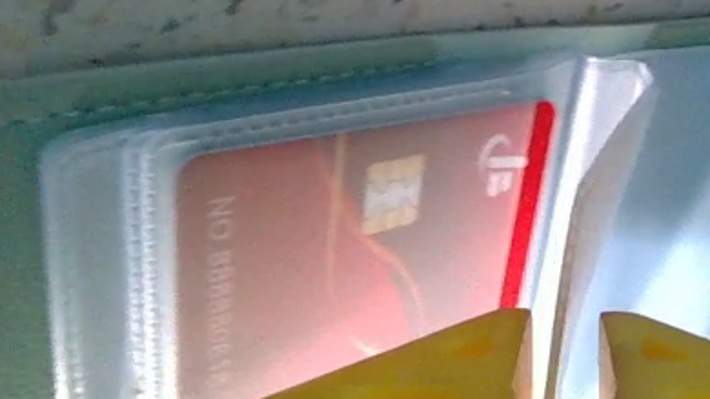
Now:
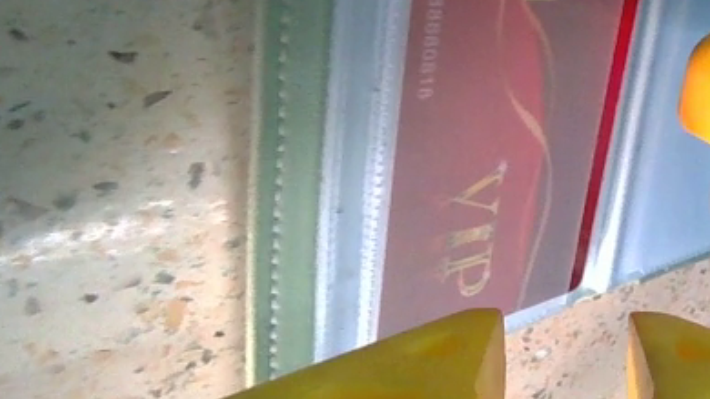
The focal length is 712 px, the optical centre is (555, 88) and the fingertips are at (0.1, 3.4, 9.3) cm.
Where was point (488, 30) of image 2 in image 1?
[312, 284]
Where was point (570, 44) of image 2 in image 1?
[442, 265]
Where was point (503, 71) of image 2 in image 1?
[342, 323]
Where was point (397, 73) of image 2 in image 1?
[170, 368]
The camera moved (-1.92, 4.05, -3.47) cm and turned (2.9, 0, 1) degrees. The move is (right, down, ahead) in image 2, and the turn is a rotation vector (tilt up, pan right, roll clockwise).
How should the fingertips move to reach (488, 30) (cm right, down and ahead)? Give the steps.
In image 1: (312, 284)
Lens distortion: small
Corrected for the turn = (312, 284) rotated by (-2.9, 0, -1) degrees = (312, 328)
Disparity in y = 328 - 30 = 298 px
Pixels from centre = 328 - 88 = 240 px
Depth = (focal length · move down - pixels from centre · move ahead) / disparity = (712 · 4.05 - 240 · (-3.47)) / 298 = (2883.6 - (-832.8)) / 298 = 3716.4 / 298 = 12.5 cm
Right of the camera = (x - centre x) · depth / focal length = (488 - 555) · 12.5 / 712 = -1.2 cm
Down from the camera = (y - centre y) · depth / focal length = (30 - 88) · 12.5 / 712 = -1.0 cm
From the fingertips = (right, down, depth) - fingertips = (-1.2, -1.0, 12.5) - (0.1, 3.4, 9.3) = (-1.3, -4.4, 3.2) cm
Would closing now pinch that exact spot? no
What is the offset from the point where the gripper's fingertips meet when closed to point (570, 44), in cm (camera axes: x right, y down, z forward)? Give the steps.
In image 1: (442, 265)
Lens distortion: small
Corrected for the turn = (442, 265) rotated by (-2.9, 0, -1) degrees = (444, 306)
Disparity in y = 306 - 44 = 262 px
Pixels from centre = 306 - 88 = 218 px
Depth = (focal length · move down - pixels from centre · move ahead) / disparity = (712 · 4.05 - 218 · (-3.47)) / 262 = (2883.6 - (-756.46)) / 262 = 3640.06 / 262 = 13.9 cm
Right of the camera = (x - centre x) · depth / focal length = (570 - 555) · 13.9 / 712 = 0.3 cm
Down from the camera = (y - centre y) · depth / focal length = (44 - 88) · 13.9 / 712 = -0.9 cm
From the fingertips = (right, down, depth) - fingertips = (0.3, -0.9, 13.9) - (0.1, 3.4, 9.3) = (0.2, -4.3, 4.6) cm
Would closing now pinch that exact spot? no
